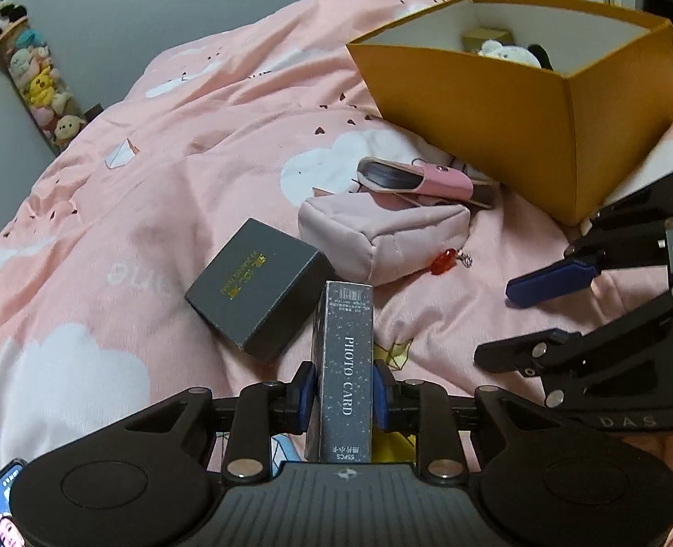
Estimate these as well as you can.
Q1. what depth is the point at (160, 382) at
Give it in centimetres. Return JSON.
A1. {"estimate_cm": 15.2}

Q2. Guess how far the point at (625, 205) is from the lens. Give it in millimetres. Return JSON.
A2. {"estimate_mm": 125}

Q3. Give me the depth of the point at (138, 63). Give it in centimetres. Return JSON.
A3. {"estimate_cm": 142.3}

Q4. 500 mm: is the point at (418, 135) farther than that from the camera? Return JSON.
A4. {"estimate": false}

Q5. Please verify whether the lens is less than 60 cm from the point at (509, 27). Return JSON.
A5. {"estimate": true}

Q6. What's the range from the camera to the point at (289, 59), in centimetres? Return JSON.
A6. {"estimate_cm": 48.6}

